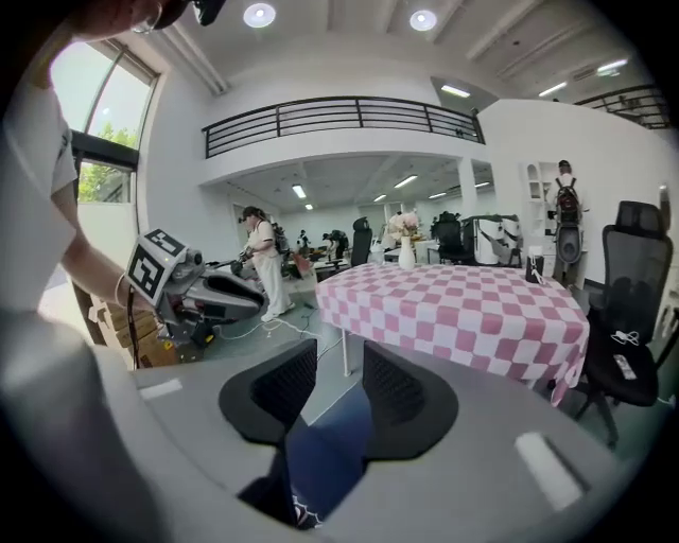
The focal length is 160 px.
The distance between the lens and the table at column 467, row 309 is 0.43 meters.
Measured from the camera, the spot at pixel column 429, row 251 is 3.31 meters away.
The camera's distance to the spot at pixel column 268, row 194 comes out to 4.65 meters.
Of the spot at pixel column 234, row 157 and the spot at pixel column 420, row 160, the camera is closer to the spot at pixel column 234, row 157.
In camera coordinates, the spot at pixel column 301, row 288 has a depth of 3.65 meters.
